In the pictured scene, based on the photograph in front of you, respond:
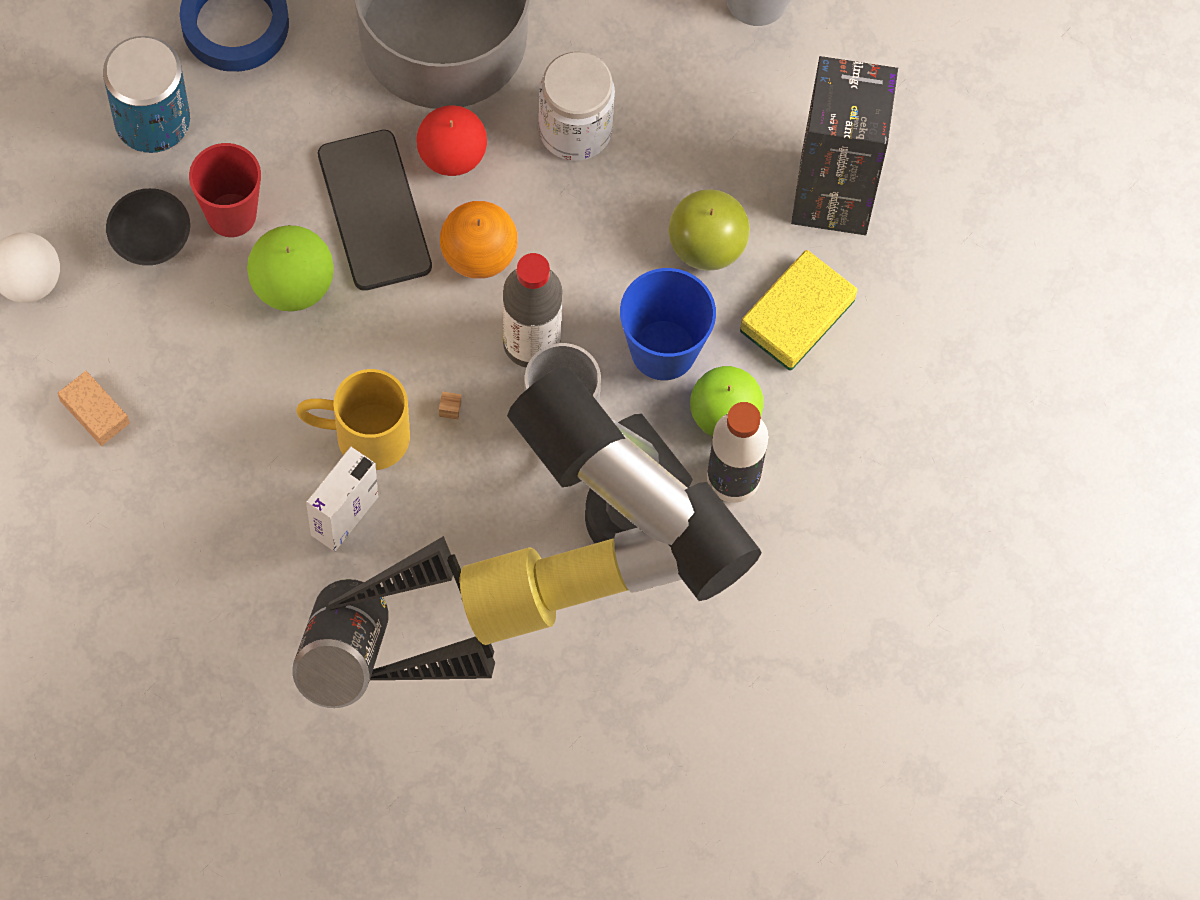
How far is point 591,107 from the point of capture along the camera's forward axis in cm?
331.4

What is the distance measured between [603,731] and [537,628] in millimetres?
262

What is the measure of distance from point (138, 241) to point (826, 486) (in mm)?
700

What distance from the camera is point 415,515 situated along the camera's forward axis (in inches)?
128.78

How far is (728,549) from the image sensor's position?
9.543ft

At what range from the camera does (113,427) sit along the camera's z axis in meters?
3.273

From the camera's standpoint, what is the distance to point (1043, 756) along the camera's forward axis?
3.203 metres

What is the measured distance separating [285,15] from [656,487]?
0.776 m

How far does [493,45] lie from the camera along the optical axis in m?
3.446

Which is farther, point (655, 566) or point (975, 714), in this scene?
point (975, 714)

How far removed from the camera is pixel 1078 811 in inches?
125.40

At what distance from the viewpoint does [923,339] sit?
334.9 centimetres

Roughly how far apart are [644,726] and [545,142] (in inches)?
23.32

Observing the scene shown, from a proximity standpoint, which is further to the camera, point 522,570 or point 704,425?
point 704,425

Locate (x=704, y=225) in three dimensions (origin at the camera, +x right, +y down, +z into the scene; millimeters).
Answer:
(99, -212, 3309)

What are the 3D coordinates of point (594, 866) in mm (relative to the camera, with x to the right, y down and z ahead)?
(-5, 375, 3155)

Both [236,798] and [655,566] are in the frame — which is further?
[236,798]
